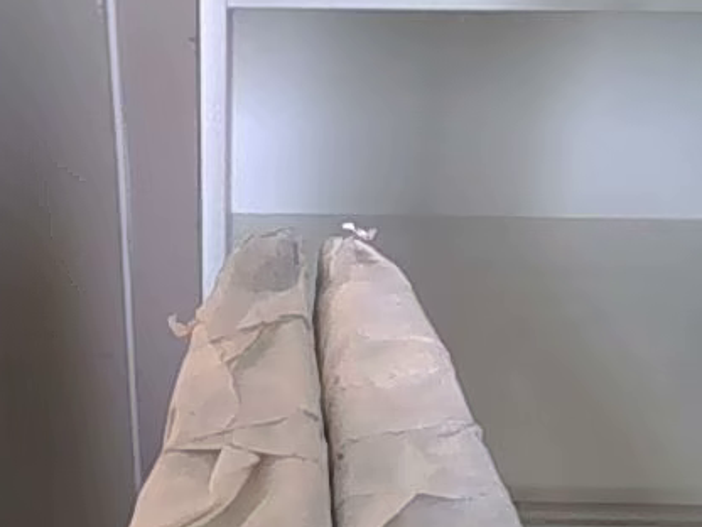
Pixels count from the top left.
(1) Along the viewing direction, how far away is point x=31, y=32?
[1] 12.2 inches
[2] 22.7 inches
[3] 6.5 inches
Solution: 2
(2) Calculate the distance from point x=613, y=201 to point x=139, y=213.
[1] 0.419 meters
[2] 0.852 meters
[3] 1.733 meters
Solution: 2
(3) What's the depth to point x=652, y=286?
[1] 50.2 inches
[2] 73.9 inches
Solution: 1
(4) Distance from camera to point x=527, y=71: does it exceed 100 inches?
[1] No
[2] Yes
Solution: 1
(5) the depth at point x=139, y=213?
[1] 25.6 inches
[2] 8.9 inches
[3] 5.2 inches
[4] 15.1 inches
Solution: 1
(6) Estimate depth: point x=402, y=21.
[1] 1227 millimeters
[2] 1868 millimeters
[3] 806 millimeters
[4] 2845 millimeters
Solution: 1
